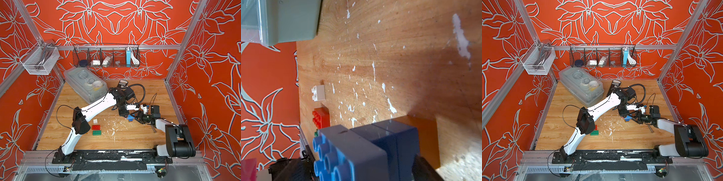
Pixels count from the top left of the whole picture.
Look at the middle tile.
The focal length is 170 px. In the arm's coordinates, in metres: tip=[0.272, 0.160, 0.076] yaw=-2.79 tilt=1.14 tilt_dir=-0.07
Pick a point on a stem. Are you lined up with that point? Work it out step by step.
Stem: at (392, 153)
Spot straight below the gripper: (394, 155)
Gap right in the image ≈ 0.001 m
Gap up in the image ≈ 0.002 m
Image right, in the arm's axes = (cos(yaw), sin(yaw)) = (cos(-2.79), sin(-2.79)) = (-0.939, -0.344)
Image up, in the arm's axes = (-sin(yaw), cos(yaw)) = (0.344, -0.939)
Move = gap right × image right + gap up × image up = 0.001 × (-0.939, -0.344) + 0.002 × (0.344, -0.939) = (0.000, -0.002) m
New position = tip + move = (0.272, 0.160) + (0.000, -0.002) = (0.272, 0.158) m
Distance to move = √(0.000² + (-0.002)²) = 0.002 m
Lined up (within 0.02 m)? 0.002 < 0.02, so yes
